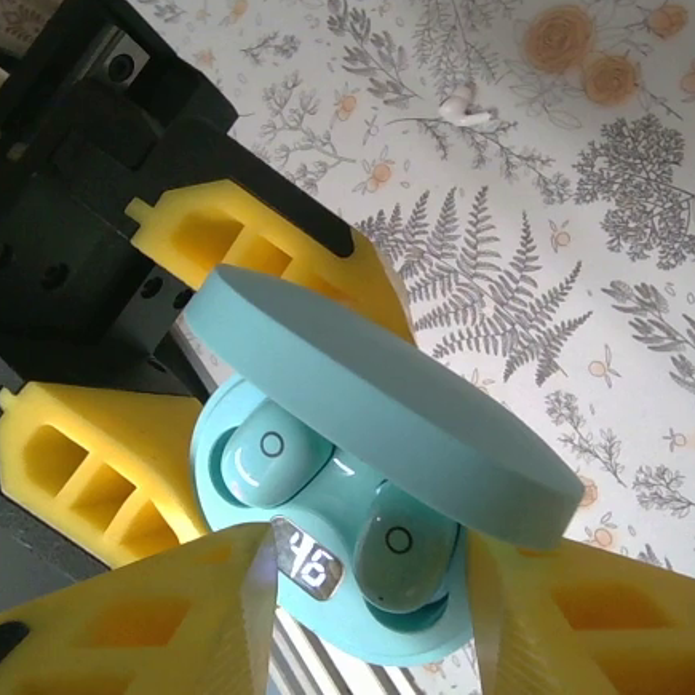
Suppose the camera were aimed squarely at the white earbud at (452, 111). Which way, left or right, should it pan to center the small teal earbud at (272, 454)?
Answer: left
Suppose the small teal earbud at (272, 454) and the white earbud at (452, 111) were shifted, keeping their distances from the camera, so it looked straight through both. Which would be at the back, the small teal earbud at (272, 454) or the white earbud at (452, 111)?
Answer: the white earbud
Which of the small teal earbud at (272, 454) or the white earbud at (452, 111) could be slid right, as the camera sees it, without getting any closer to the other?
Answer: the white earbud
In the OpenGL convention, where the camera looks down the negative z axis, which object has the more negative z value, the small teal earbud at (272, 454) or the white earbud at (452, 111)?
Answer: the white earbud
